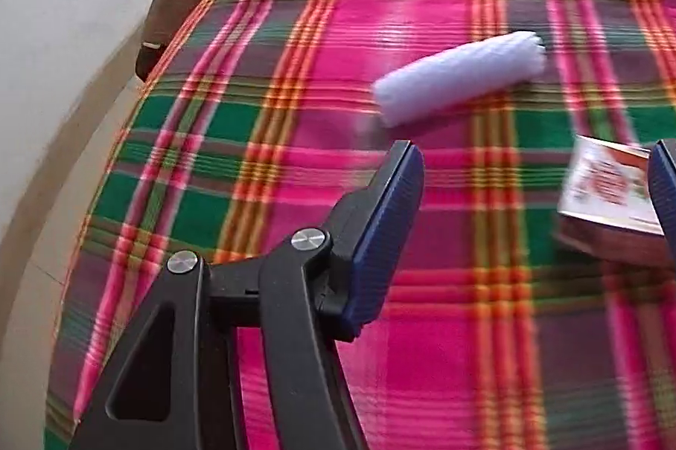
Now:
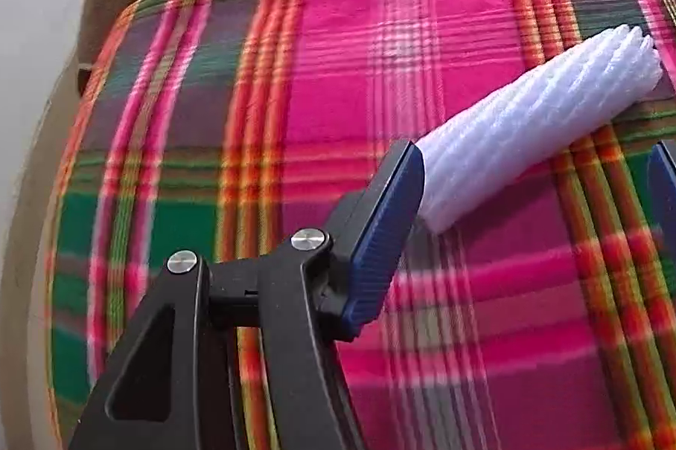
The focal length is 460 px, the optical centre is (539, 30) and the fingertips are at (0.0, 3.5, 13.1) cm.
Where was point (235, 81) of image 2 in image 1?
[271, 78]
